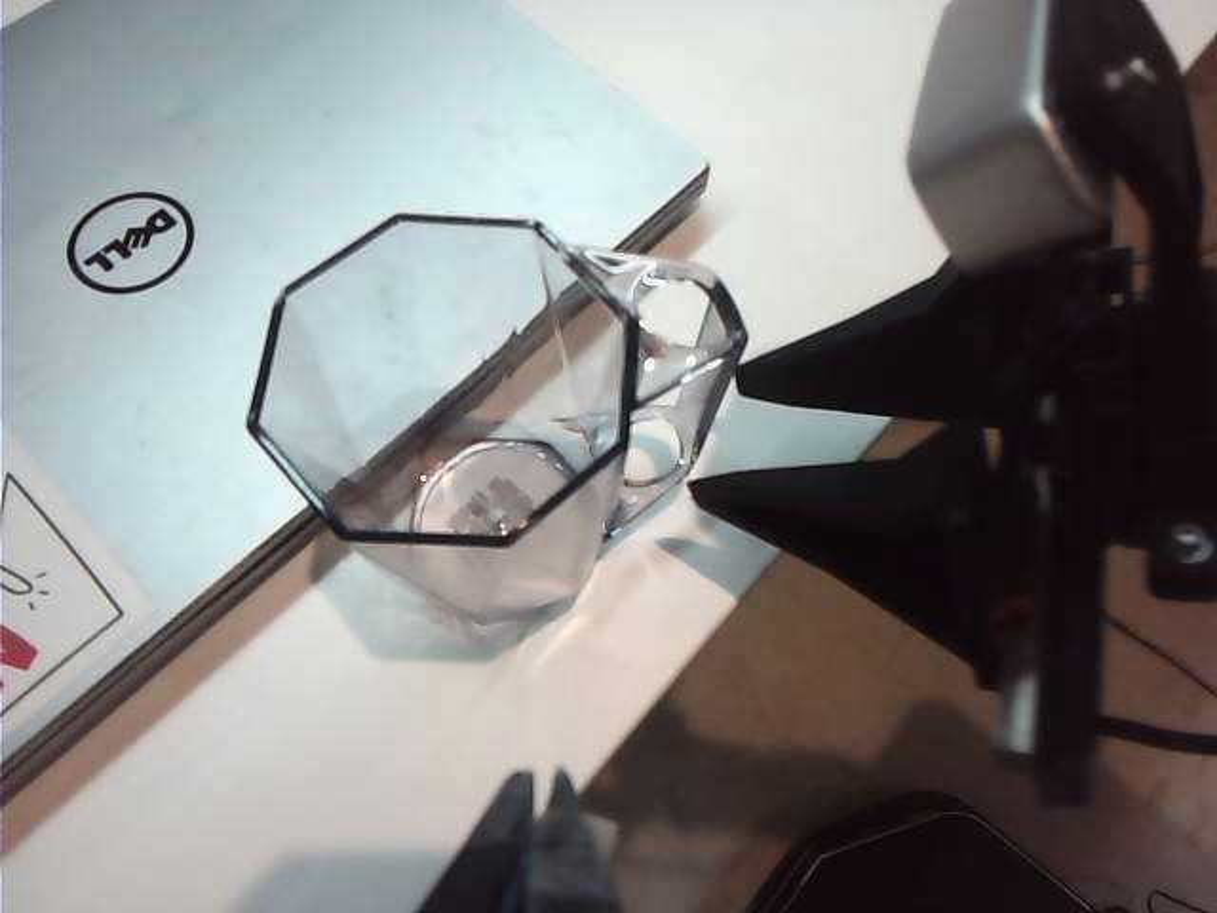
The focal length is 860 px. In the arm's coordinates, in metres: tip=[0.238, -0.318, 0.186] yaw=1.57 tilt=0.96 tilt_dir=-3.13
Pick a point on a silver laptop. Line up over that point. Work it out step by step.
Silver laptop: pixel (200, 147)
Spot straight below the gripper: (593, 851)
Gap right in the picture ≈ -0.143 m
Gap up in the picture ≈ 0.218 m
Picture right, in the arm's axes = (cos(yaw), sin(yaw)) = (cos(1.57), sin(1.57)) = (0.001, 1.000)
Picture up, in the arm's axes = (-sin(yaw), cos(yaw)) = (-1.000, 0.001)
Move = gap right × picture right + gap up × picture up = -0.143 × (0.001, 1.000) + 0.218 × (-1.000, 0.001) = (-0.218, -0.143) m
Goal = tip + move = (0.238, -0.318) + (-0.218, -0.143) = (0.020, -0.461) m
Distance to move = √((-0.218)² + (-0.143)²) = 0.261 m
Lined up already (within 0.02 m)? 0.261 ≥ 0.02, so no
